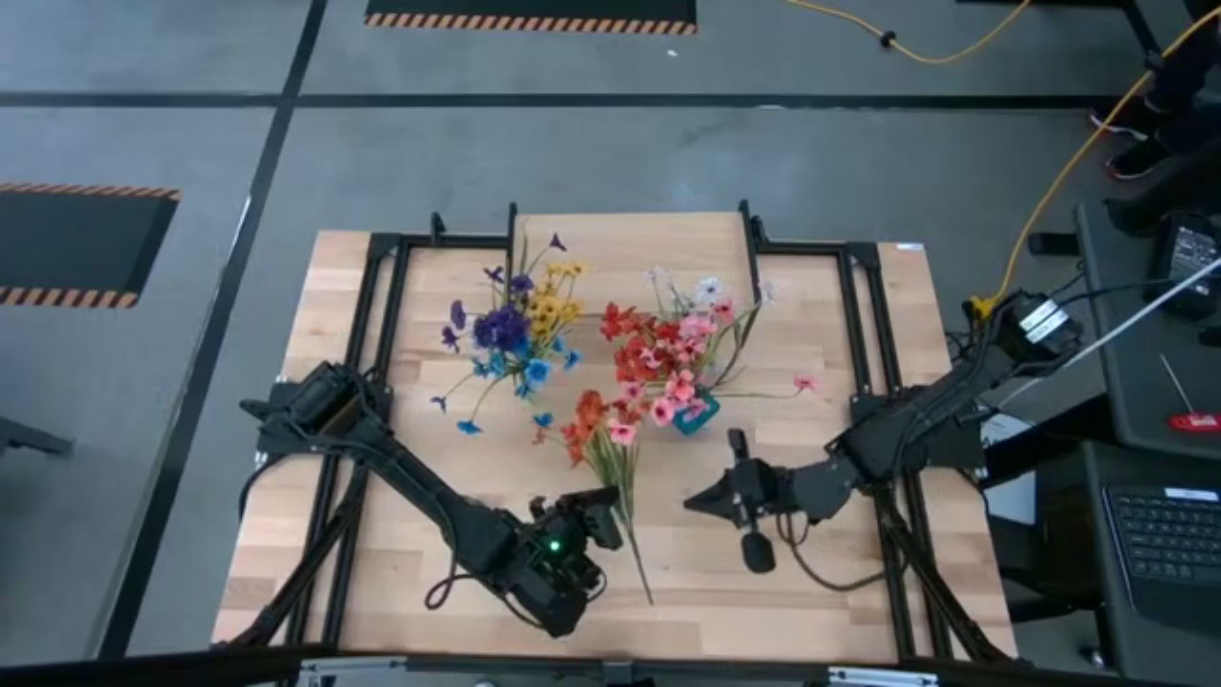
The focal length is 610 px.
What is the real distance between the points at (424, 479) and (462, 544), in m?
0.09
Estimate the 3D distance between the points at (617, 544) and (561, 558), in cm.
8.5
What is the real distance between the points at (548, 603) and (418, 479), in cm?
20.0
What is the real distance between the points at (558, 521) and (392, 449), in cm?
24.4
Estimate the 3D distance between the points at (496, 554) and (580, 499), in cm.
15.1
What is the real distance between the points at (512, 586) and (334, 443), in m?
0.26
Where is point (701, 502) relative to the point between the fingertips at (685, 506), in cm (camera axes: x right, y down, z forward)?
2.1, -0.5, 0.0
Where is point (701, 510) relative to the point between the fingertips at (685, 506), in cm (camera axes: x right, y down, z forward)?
1.9, 0.1, -1.6
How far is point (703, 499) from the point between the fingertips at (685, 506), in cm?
2.8
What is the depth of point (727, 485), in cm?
81.2
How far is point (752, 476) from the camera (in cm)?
75.2
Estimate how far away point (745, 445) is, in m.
0.83
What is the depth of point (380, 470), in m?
0.65
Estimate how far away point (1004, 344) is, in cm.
73.7
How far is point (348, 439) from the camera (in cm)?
64.3
